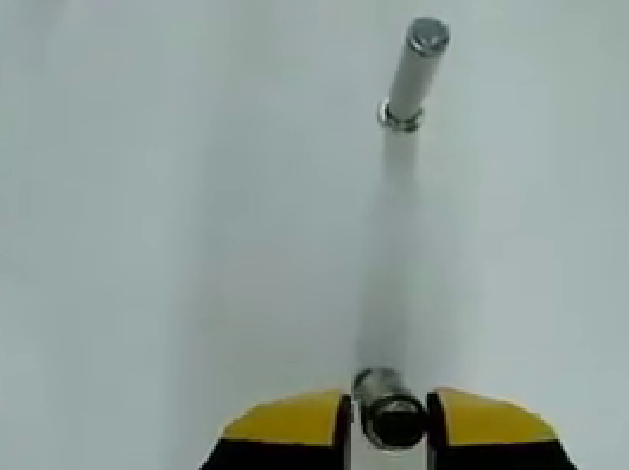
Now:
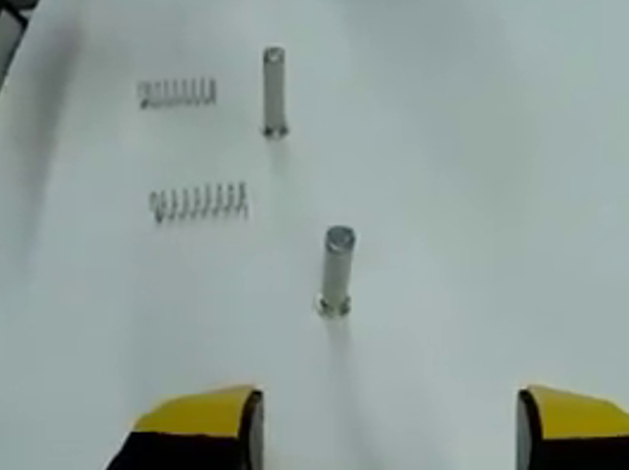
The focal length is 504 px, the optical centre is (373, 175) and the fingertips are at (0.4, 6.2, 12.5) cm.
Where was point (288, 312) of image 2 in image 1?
[347, 114]
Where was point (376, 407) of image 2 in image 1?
[419, 260]
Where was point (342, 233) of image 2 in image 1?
[432, 30]
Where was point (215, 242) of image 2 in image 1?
[280, 9]
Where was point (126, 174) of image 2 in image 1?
out of view
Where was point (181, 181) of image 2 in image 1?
out of view
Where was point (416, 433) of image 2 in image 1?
[450, 310]
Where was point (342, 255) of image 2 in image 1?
[427, 57]
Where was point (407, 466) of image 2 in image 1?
[431, 346]
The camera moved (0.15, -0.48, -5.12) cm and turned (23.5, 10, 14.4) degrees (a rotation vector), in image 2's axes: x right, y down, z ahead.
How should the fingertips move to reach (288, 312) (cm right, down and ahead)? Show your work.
Match in image 1: (347, 114)
Lens distortion: too large to triangulate
Estimated depth ≈ 22.9 cm
Right of the camera ≈ -4.0 cm
Down from the camera ≈ 6.5 cm
From the fingertips = (right, down, depth) - fingertips = (-4.0, 6.5, 22.9) - (0.4, 6.2, 12.5) = (-4.4, 0.3, 10.4) cm
Would closing now pinch that exact spot? no
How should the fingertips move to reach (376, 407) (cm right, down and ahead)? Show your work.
Match in image 1: (419, 260)
Lens distortion: too large to triangulate
Estimated depth ≈ 20.4 cm
Right of the camera ≈ 0.1 cm
Down from the camera ≈ 10.1 cm
From the fingertips = (right, down, depth) - fingertips = (0.1, 10.1, 20.4) - (0.4, 6.2, 12.5) = (-0.3, 3.9, 7.9) cm
Would closing now pinch that exact spot? no
